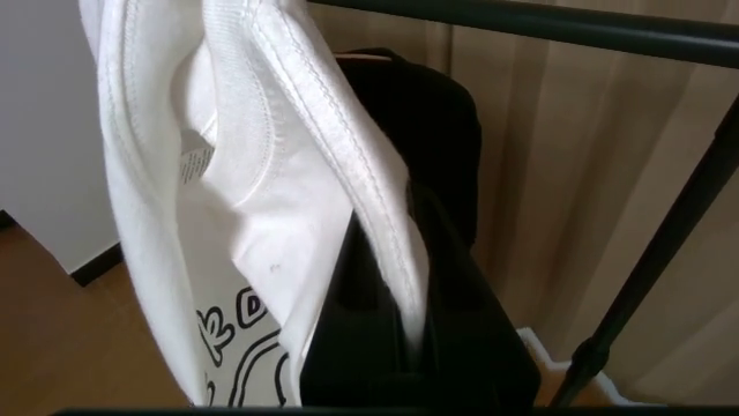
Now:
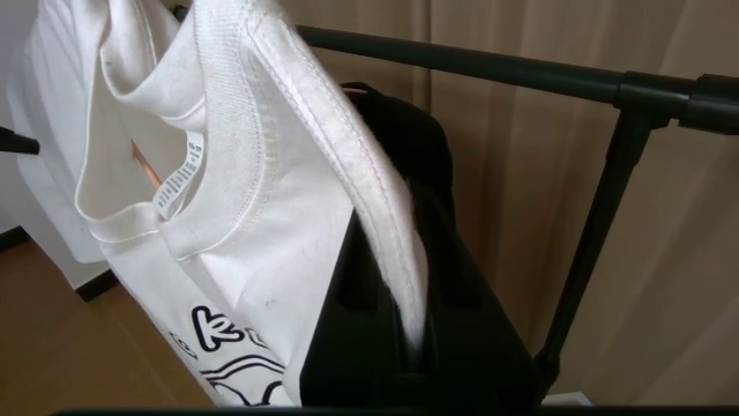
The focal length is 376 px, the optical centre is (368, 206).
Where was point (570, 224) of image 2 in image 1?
[596, 199]
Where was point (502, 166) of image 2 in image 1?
[524, 138]
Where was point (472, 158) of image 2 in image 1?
[491, 130]
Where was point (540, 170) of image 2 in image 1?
[567, 141]
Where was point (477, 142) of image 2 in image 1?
[497, 112]
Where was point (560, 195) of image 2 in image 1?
[587, 168]
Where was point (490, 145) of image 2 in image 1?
[511, 115]
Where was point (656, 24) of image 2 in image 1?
out of view
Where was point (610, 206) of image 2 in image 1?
[708, 193]
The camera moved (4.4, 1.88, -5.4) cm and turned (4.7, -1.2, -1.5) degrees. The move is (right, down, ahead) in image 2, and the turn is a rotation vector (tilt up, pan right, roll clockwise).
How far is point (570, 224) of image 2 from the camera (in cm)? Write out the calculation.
In image 1: (596, 199)
Lens distortion: small
Corrected for the turn = (596, 199) rotated by (-4.7, 1.2, 1.5) degrees = (607, 236)
Disparity in x = 607 - 570 = 37 px
Pixels from centre = 607 - 368 = 239 px
Depth = (focal length * move right - pixels from centre * move ahead) / disparity = (376 * 4.4 - 239 * (-5.4)) / 37 = (1654.4 - (-1290.6)) / 37 = 2945 / 37 = 79.6 cm
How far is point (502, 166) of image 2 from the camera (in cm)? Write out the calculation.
In image 1: (524, 138)
Lens distortion: small
Corrected for the turn = (524, 138) rotated by (-4.7, 1.2, 1.5) degrees = (533, 173)
Disparity in x = 533 - 502 = 31 px
Pixels from centre = 533 - 368 = 165 px
Depth = (focal length * move right - pixels from centre * move ahead) / disparity = (376 * 4.4 - 165 * (-5.4)) / 31 = (1654.4 - (-891)) / 31 = 2545.4 / 31 = 82.1 cm
